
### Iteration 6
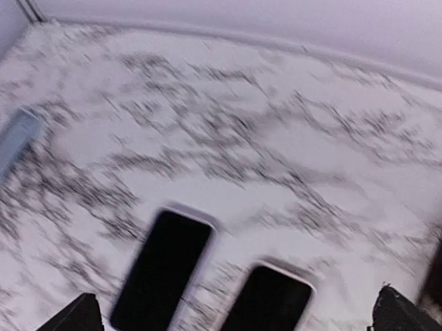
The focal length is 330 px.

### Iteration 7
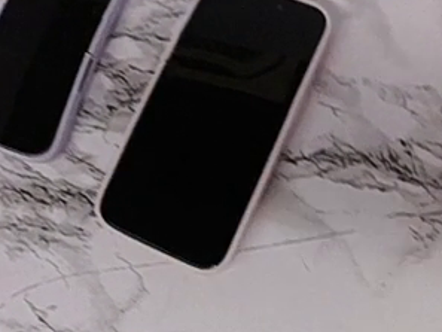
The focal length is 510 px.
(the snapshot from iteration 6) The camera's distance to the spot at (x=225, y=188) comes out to 379 mm.
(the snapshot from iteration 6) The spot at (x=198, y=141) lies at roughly 415 mm from the camera.
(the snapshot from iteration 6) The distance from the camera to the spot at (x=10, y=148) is 468 mm.
